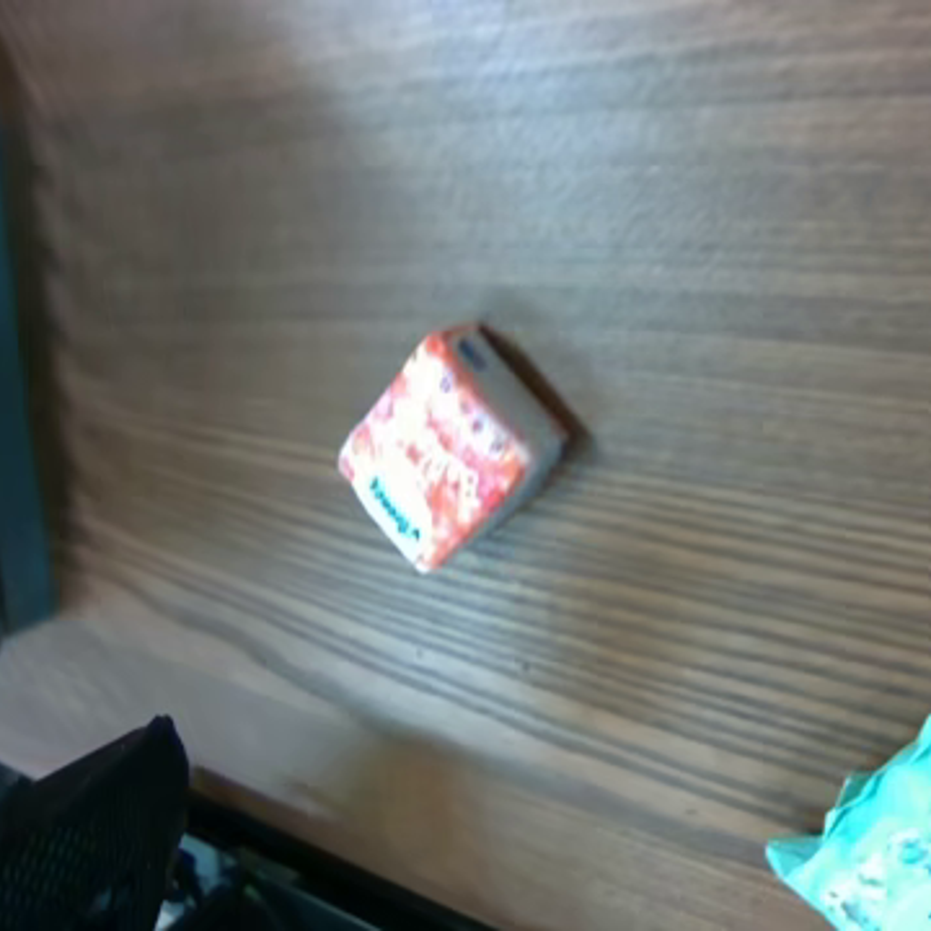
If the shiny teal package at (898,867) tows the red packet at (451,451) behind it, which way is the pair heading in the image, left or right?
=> Right
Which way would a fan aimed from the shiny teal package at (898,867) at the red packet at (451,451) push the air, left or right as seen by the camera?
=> Left
